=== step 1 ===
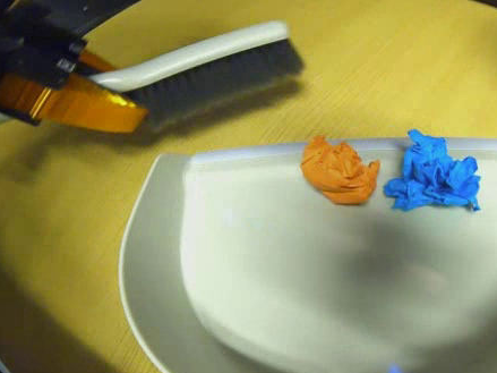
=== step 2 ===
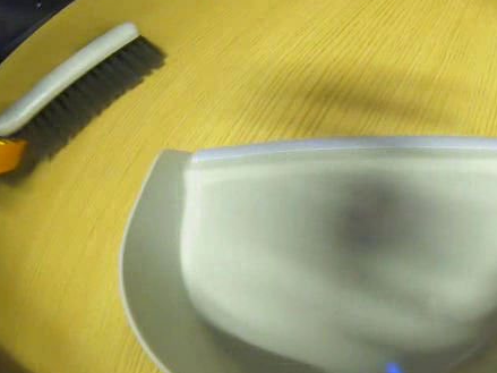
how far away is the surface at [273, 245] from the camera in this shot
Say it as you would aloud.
seven inches

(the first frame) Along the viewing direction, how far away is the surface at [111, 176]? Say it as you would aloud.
eleven inches

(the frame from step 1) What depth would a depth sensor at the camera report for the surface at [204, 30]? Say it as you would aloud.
sixteen inches

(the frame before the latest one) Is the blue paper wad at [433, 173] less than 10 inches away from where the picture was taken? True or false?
true

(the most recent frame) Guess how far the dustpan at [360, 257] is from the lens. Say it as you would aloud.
six inches

